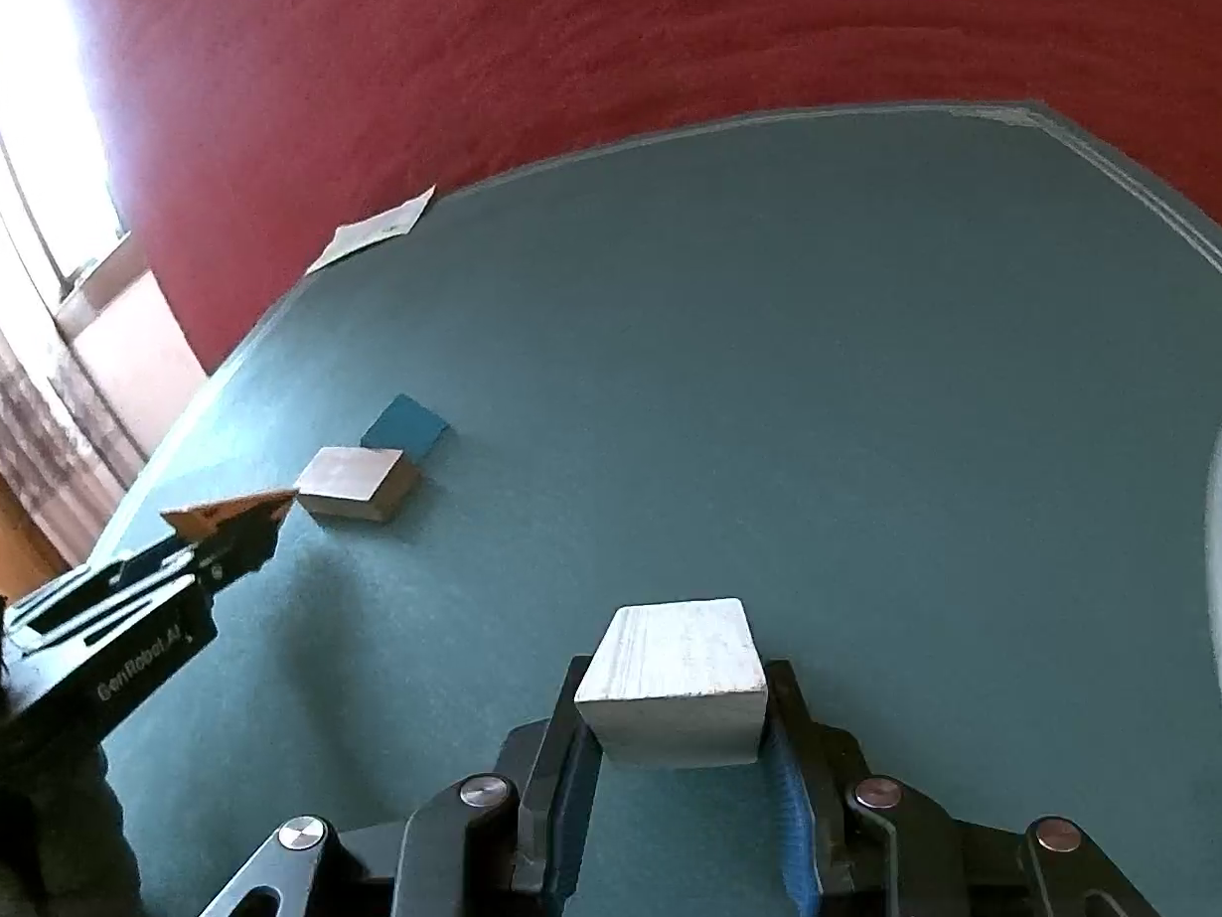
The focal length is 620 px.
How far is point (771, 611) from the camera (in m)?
0.147
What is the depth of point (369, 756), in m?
0.144
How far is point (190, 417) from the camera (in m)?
0.381
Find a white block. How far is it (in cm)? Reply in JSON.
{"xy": [673, 687], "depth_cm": 9.6}
